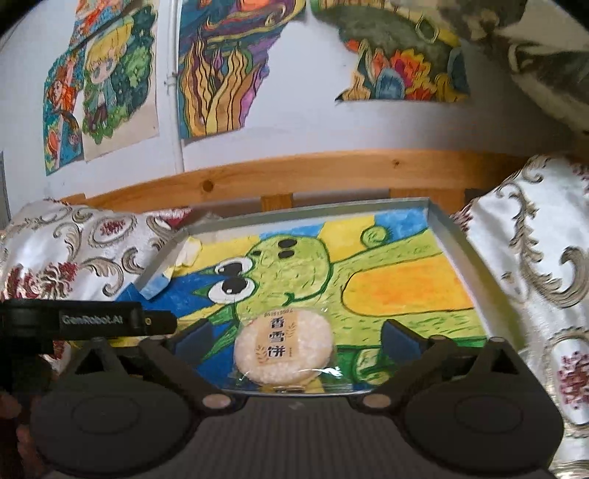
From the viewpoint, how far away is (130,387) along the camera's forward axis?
53 mm

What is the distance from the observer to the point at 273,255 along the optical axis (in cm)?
32.8

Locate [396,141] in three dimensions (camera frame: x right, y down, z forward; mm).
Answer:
(159, -183, 391)

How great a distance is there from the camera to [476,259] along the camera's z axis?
20.0cm

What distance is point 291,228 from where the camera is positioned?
36.2 cm

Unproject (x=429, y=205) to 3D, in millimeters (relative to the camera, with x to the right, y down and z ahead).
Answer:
(167, -63, 313)

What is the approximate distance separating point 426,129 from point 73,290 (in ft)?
1.793

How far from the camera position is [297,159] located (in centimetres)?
36.7

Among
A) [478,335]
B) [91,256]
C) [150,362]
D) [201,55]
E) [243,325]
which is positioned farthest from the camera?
[201,55]

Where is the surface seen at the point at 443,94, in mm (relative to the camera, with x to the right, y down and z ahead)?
(243, -268, 347)

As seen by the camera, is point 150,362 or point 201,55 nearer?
point 150,362

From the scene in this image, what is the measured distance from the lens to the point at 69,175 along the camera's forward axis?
518 millimetres

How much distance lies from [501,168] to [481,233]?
6.86 inches

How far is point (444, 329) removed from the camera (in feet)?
0.602

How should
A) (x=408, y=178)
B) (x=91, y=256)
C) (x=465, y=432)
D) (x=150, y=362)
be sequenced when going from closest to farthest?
(x=465, y=432), (x=150, y=362), (x=91, y=256), (x=408, y=178)

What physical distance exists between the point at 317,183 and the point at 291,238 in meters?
0.091

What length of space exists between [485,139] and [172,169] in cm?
57.8

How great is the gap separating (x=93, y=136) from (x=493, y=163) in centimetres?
80.7

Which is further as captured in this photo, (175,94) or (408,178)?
(175,94)

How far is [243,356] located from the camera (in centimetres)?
18.1

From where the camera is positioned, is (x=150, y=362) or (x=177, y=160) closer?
(x=150, y=362)

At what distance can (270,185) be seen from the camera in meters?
0.386

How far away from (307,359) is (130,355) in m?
0.119
